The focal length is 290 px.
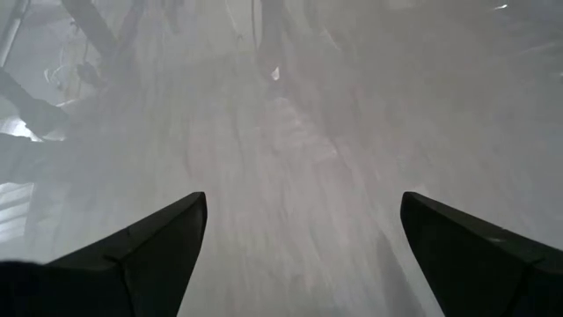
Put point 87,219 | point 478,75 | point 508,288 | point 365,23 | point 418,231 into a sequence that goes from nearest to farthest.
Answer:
point 508,288, point 418,231, point 87,219, point 478,75, point 365,23

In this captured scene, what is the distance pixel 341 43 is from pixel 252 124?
9.1 cm

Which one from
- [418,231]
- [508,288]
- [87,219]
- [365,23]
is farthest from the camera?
[365,23]

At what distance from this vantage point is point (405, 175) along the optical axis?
0.14 m

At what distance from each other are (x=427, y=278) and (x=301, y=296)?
5.1 cm

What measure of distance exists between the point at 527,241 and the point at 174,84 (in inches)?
7.81

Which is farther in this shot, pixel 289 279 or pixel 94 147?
pixel 94 147

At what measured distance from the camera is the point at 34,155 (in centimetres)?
17.6

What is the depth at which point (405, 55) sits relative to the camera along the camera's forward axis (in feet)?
0.62

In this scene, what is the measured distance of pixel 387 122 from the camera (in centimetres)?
16.2

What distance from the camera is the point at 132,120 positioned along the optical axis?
184 millimetres

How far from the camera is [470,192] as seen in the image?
13.6 cm

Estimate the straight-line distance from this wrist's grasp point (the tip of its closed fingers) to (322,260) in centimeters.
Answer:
3.3

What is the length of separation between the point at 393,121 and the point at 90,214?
173 mm

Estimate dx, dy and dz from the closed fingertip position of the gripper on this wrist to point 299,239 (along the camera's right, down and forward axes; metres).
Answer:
(-0.002, 0.019, 0.023)

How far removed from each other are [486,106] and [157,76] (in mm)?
212

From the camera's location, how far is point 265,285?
4.86 inches

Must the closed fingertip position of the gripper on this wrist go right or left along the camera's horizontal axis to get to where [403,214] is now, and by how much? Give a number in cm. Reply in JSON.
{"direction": "right", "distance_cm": 3.6}

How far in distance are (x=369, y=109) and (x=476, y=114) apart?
5.9 centimetres

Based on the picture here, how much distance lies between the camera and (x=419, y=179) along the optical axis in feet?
0.47

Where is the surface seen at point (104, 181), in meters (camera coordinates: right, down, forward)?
(-0.100, 0.013, 0.160)

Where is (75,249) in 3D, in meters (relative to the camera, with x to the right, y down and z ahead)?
(-0.102, 0.045, 0.141)

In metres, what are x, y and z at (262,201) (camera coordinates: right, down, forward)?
(-0.009, 0.022, 0.145)

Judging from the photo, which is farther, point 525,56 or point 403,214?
point 525,56

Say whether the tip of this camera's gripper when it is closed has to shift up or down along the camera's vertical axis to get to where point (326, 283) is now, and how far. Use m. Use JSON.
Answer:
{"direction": "down", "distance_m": 0.035}

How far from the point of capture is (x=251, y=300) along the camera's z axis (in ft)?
0.40

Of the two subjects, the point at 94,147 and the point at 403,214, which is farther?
the point at 94,147
